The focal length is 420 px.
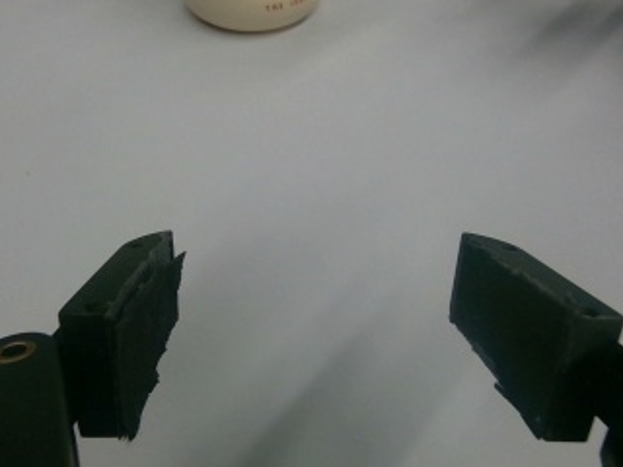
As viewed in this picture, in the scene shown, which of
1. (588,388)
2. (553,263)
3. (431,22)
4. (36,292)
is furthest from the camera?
(431,22)

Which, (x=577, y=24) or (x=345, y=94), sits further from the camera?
(x=577, y=24)

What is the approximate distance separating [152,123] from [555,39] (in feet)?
0.928

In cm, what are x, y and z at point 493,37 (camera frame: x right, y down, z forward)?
(12.7, -13.8, 30.7)

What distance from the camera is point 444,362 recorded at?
170 mm

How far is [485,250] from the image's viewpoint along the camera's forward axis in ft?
0.299

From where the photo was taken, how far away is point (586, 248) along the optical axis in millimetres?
208

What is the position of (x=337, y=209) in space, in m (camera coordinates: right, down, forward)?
(0.012, -0.012, 0.209)

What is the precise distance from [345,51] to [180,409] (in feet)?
0.792

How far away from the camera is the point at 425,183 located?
223 mm

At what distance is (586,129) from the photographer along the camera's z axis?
25.7 centimetres

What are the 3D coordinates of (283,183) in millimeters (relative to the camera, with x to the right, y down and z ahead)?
(-15, -25, 216)

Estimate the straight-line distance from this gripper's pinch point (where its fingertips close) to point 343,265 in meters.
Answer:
0.079

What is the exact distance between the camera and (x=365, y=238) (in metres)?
0.200

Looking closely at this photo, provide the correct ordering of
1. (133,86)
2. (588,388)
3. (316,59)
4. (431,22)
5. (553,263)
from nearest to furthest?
(588,388)
(553,263)
(133,86)
(316,59)
(431,22)

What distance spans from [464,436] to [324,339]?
0.197 ft

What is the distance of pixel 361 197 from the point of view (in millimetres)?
214

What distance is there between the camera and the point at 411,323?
178 mm

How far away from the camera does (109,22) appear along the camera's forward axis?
0.289 meters

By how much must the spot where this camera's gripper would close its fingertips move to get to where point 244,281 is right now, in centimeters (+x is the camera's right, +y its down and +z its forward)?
(-3.0, 1.3, 6.9)

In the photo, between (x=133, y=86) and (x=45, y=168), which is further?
(x=133, y=86)

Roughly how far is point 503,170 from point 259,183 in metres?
0.130

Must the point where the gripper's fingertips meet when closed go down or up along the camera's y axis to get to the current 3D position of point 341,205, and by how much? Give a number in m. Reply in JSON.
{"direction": "up", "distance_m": 0.021}

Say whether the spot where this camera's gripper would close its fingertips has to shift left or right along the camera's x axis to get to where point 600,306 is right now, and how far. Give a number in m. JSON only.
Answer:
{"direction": "right", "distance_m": 0.047}

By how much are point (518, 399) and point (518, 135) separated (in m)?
0.206

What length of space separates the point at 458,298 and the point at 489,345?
13 millimetres
